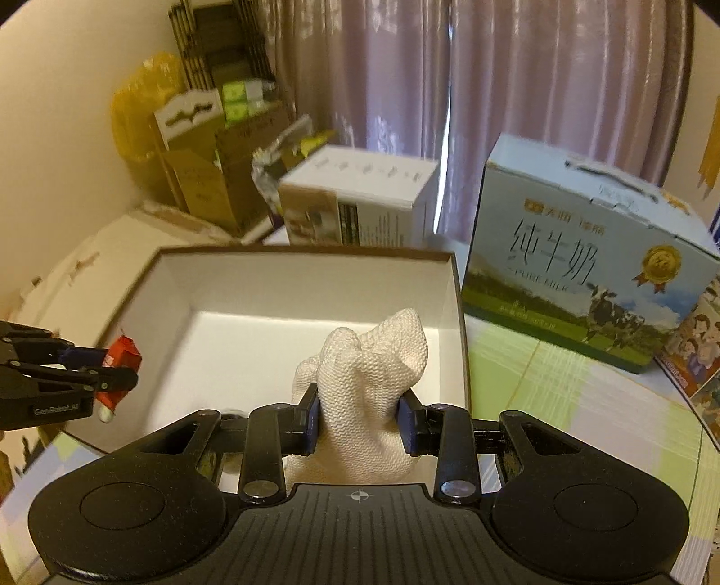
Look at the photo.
* **pixel [499, 203] z-depth:** 28.9 cm
* **depth reading for pixel [506, 219]:** 29.7 cm
* **point-to-point distance pixel [455, 313]–pixel [636, 231]:** 19.7 cm
